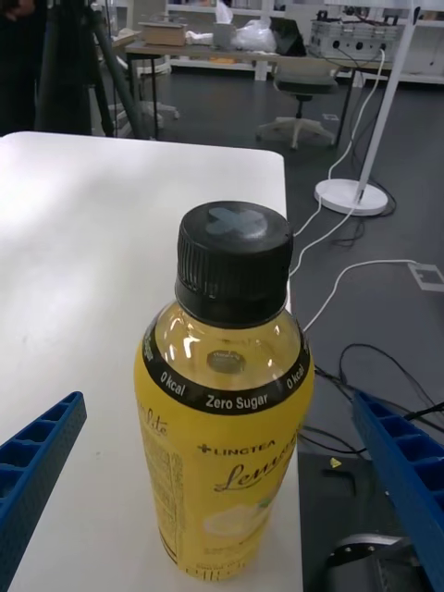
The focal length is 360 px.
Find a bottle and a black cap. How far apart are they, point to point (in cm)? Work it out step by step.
Bottle: pixel (222, 391), depth: about 10.1 cm
Black cap: pixel (226, 264), depth: about 8.6 cm
Difference across the image: about 3.4 cm
Depth difference = 10.1 - 8.6 = 1.5 cm
Distance = sqrt(difference across the image^2 + depth difference^2) = sqrt(3.4^2 + 1.5^2) = 3.7 cm
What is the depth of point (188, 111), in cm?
392.3
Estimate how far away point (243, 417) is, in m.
0.101
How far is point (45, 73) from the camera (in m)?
1.182
